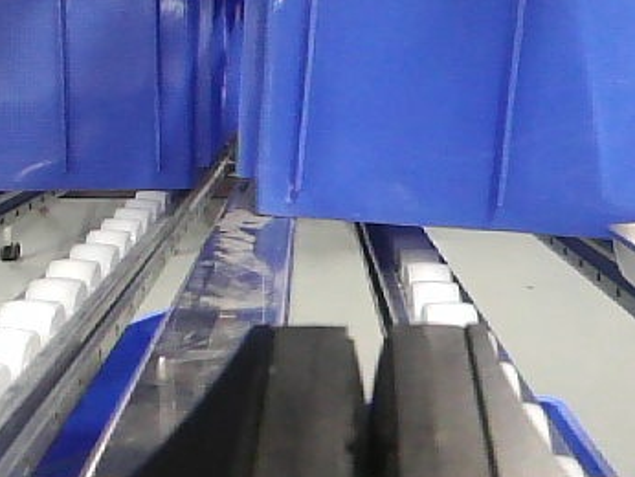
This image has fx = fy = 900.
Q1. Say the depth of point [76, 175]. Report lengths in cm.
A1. 66.5 cm

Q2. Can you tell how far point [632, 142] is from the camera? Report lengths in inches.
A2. 18.0 in

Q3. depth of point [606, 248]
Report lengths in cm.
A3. 50.9 cm

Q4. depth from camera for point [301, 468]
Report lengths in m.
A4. 0.082 m

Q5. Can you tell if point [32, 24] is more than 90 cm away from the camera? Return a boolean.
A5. false

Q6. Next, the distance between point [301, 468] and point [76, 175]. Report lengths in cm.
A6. 61.2 cm

